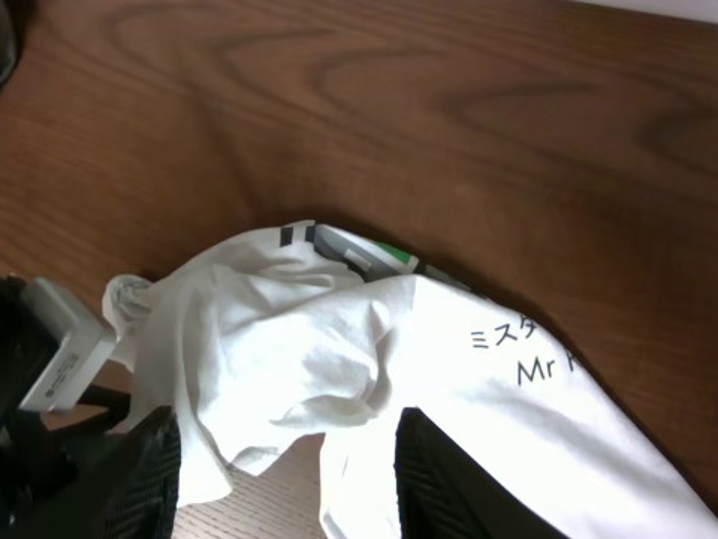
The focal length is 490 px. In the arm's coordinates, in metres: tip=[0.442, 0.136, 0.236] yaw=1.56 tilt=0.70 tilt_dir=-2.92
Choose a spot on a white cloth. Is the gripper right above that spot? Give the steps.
White cloth: at (290, 343)
Spot straight below the gripper: (355, 409)
Gap right in the picture ≈ -0.033 m
Gap up in the picture ≈ 0.036 m
Picture right, in the arm's axes = (cos(yaw), sin(yaw)) = (cos(1.56), sin(1.56)) = (0.011, 1.000)
Picture up, in the arm's axes = (-sin(yaw), cos(yaw)) = (-1.000, 0.011)
Move = gap right * picture right + gap up * picture up = -0.033 * (0.011, 1.000) + 0.036 * (-1.000, 0.011) = (-0.036, -0.033) m
New position = tip + move = (0.442, 0.136) + (-0.036, -0.033) = (0.406, 0.103) m
Distance to move = sqrt((-0.036)^2 + (-0.033)^2) = 0.049 m
Lined up (within 0.02 m)? 0.049 >= 0.02, so no
